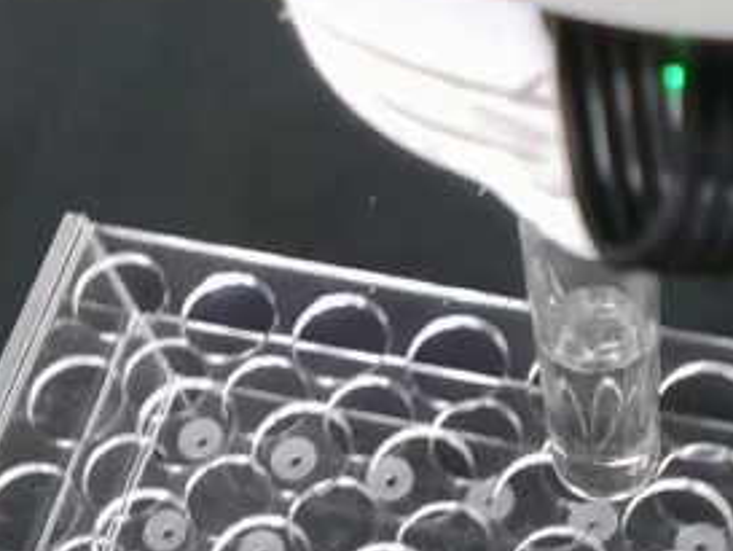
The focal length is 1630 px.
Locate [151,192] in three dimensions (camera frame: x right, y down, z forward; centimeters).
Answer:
(-5.5, -2.1, 42.6)

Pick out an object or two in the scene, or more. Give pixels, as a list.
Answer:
- clear glass test tube (589, 377)

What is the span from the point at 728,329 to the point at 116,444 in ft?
0.47

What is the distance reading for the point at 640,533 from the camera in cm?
35.4

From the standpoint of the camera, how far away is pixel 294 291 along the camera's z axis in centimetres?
33.9

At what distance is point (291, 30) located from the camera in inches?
17.65

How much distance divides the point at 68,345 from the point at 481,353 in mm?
99

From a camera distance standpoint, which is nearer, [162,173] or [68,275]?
[68,275]

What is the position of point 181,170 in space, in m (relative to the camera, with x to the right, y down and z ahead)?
(-0.048, -0.027, 0.429)

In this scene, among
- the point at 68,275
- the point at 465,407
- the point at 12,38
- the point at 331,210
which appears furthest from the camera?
the point at 12,38

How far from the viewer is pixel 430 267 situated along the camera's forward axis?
40.2 cm

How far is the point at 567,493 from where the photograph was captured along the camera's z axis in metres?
0.36

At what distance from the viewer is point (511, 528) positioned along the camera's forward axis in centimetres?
36.0

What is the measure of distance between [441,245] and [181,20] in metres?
0.11

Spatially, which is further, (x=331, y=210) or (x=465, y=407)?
(x=331, y=210)

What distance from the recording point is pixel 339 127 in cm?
42.9

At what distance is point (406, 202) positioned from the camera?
41.3cm

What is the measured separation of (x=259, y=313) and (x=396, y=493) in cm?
5.1
